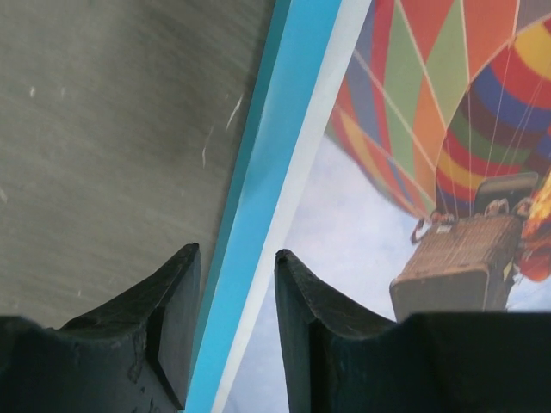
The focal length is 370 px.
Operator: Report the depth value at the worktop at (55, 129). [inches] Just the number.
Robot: 6.0
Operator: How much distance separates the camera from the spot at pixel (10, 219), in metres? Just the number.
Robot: 0.166
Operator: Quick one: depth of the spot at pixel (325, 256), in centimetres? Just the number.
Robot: 22.7
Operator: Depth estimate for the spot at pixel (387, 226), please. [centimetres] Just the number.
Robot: 22.7
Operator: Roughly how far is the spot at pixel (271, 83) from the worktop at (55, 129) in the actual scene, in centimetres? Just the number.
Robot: 9.6
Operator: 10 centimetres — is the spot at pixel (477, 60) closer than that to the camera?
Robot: No.
